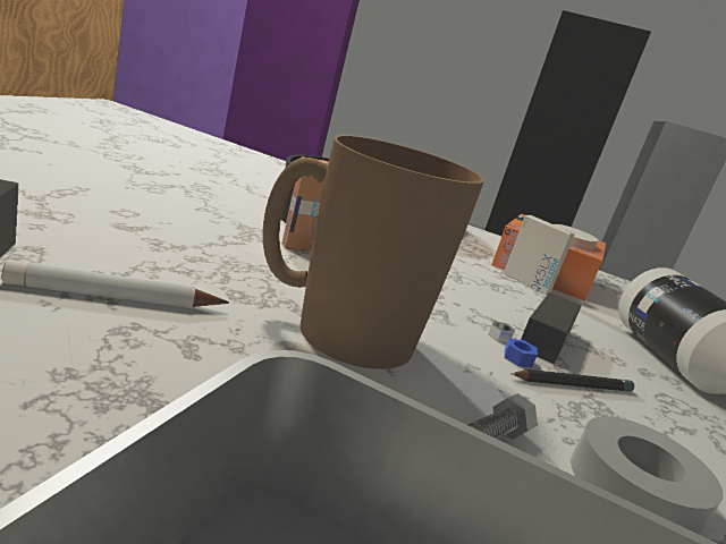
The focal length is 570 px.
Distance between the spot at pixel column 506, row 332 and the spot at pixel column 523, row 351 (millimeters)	30
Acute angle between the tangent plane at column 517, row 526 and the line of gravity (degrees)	0
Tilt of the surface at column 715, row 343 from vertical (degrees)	19
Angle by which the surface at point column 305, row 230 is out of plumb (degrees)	0
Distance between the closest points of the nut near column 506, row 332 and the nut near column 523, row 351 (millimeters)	11
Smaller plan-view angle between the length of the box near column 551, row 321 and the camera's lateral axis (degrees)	62
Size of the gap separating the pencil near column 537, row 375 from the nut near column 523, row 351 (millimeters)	13
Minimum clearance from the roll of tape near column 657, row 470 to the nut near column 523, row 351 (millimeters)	76
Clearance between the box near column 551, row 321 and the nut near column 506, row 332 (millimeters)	6
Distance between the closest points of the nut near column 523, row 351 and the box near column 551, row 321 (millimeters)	7
